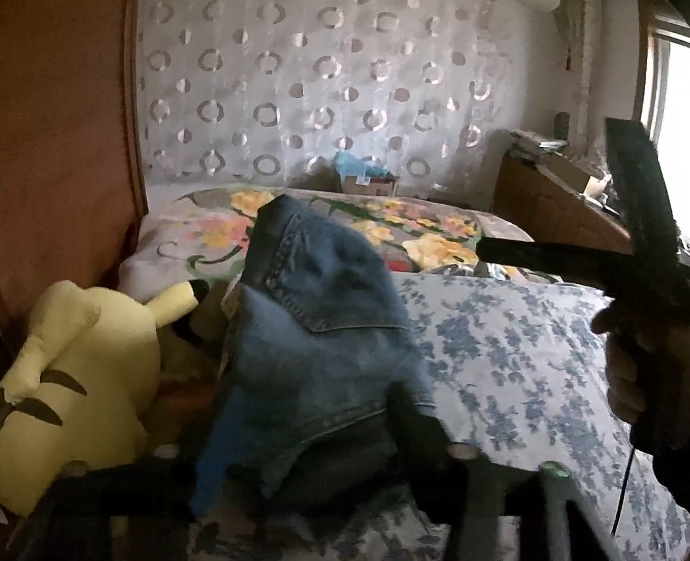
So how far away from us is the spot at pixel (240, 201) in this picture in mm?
1120
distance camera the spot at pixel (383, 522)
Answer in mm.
174
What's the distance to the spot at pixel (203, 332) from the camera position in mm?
553
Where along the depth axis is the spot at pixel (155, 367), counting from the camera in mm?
433
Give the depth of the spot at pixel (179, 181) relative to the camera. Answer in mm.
1845
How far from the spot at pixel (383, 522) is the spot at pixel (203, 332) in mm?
481
